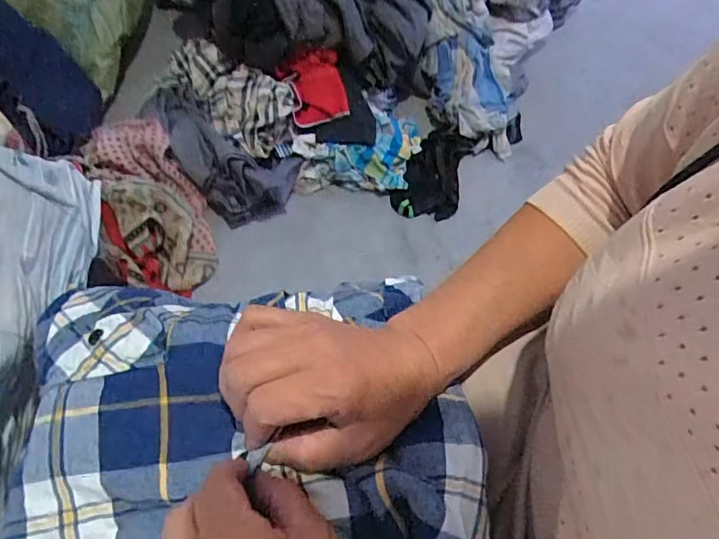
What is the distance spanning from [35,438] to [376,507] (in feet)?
0.68

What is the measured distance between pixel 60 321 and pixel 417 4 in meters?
0.84

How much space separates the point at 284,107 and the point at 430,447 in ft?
2.11

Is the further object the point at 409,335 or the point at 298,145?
the point at 298,145

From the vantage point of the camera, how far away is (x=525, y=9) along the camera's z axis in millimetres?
1068

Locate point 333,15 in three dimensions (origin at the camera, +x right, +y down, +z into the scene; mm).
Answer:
(-42, -406, 820)

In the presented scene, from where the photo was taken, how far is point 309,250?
2.861ft

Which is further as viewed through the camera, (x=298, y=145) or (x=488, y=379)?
(x=298, y=145)

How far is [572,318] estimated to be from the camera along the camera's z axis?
258 mm

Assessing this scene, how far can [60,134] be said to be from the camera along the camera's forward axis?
824 millimetres

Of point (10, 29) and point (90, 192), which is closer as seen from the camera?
point (90, 192)

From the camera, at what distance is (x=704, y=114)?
0.824ft

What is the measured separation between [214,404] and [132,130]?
0.68 meters

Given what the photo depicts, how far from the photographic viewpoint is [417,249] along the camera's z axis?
896mm

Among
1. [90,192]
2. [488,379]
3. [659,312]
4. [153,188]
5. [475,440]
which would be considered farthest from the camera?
[153,188]

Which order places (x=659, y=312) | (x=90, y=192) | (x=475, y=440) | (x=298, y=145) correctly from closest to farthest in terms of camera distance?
1. (x=659, y=312)
2. (x=475, y=440)
3. (x=90, y=192)
4. (x=298, y=145)

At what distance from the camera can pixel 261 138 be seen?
84.0 centimetres

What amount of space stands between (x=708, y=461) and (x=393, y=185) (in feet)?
2.56

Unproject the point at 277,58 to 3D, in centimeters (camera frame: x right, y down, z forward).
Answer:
(-13.8, -35.7, 86.9)

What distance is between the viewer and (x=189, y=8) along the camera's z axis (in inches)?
41.06

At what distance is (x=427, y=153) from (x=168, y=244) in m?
0.48

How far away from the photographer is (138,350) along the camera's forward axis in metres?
0.32

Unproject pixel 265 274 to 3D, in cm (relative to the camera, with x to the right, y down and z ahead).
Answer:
(-15.1, 0.7, 83.9)
